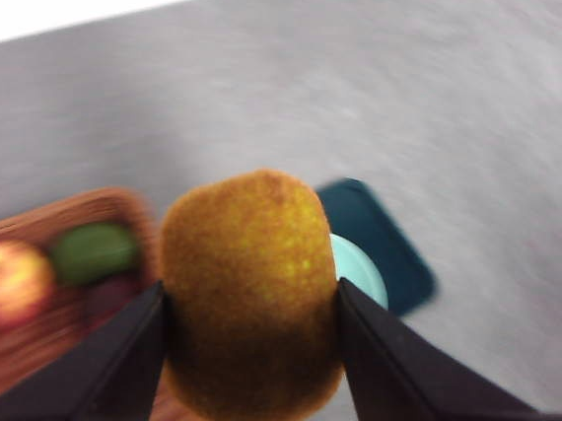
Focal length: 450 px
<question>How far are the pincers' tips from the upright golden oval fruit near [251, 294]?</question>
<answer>About 0.8 inches.</answer>
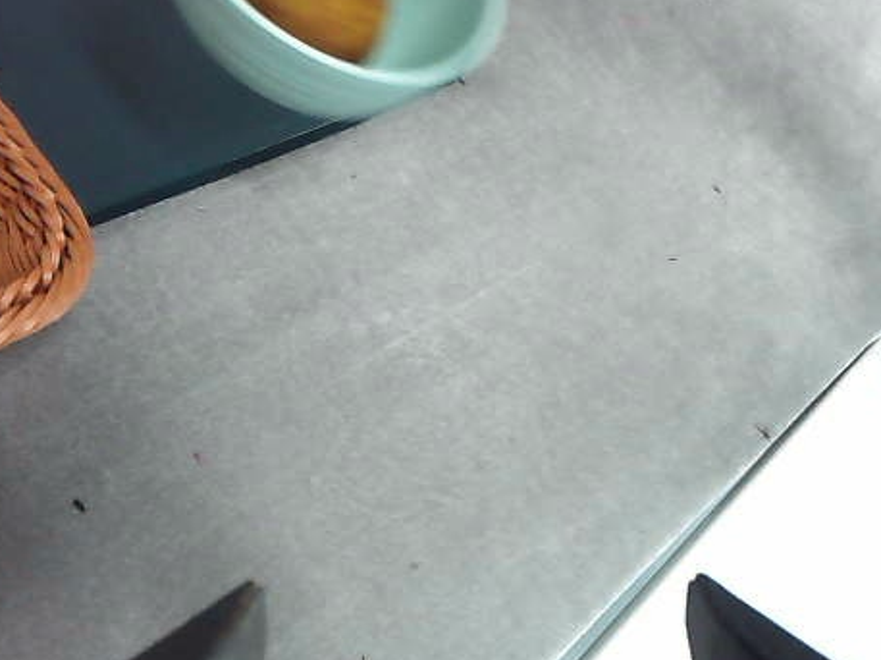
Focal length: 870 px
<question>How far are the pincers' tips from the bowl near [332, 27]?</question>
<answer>About 13.5 inches.</answer>
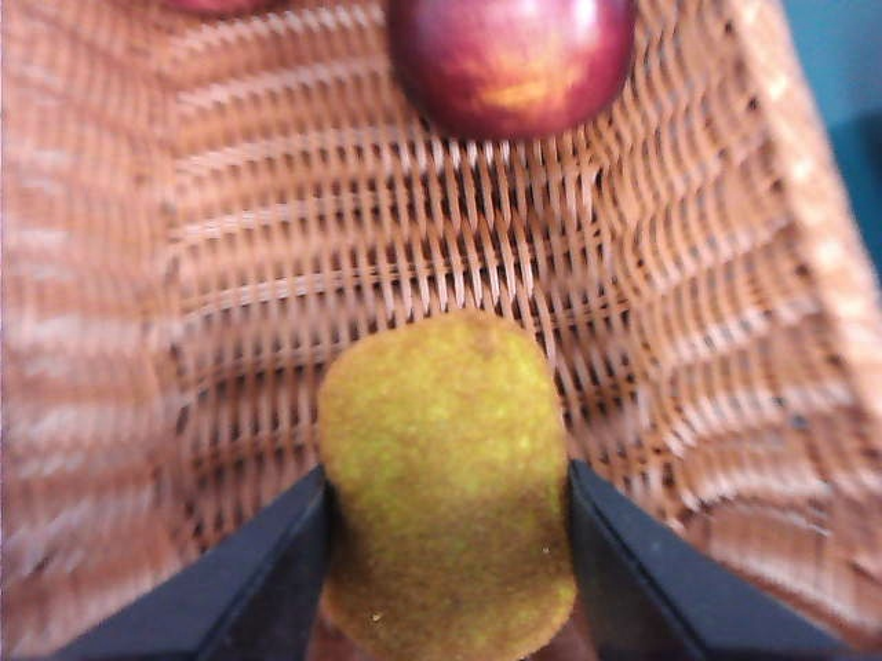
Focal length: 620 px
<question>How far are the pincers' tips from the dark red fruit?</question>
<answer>About 4.0 inches.</answer>
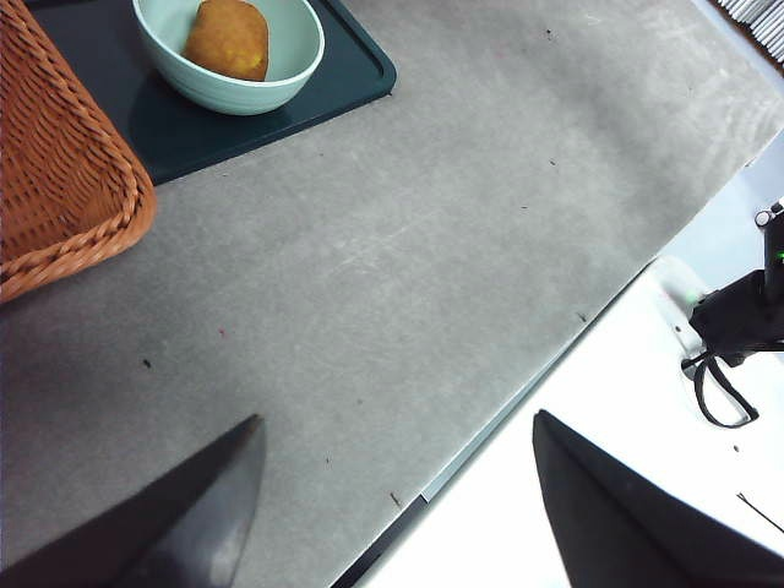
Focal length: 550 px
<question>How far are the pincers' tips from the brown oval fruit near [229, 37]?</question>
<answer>About 13.0 inches.</answer>
